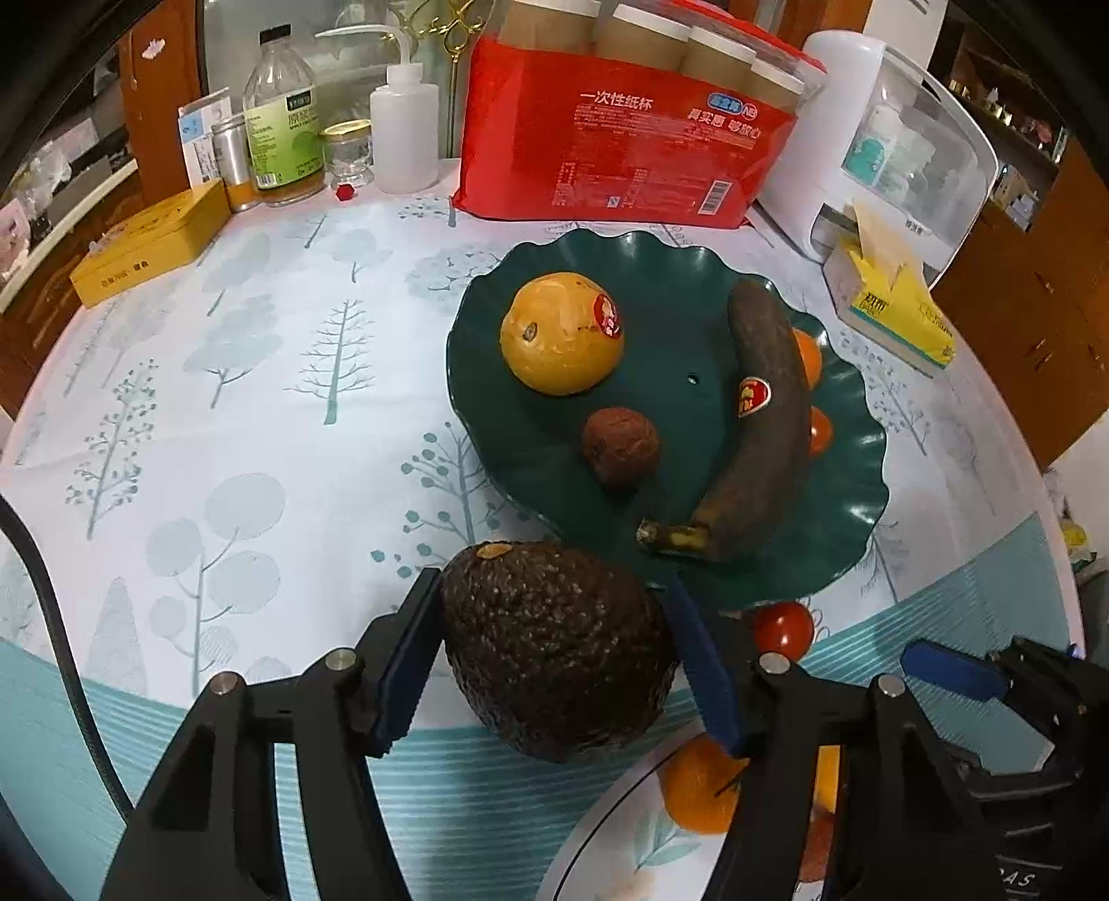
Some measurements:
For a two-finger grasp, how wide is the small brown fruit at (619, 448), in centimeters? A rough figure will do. 3cm or so.
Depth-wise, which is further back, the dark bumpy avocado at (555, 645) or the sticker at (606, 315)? The sticker is farther.
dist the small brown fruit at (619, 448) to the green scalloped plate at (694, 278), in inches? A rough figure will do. The distance is about 7in.
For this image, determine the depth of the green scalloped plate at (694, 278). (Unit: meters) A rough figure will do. Around 0.26m.
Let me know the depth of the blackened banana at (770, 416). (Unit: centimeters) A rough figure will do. Around 16cm.
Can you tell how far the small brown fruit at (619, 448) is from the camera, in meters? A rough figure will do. I'd say 0.16m.
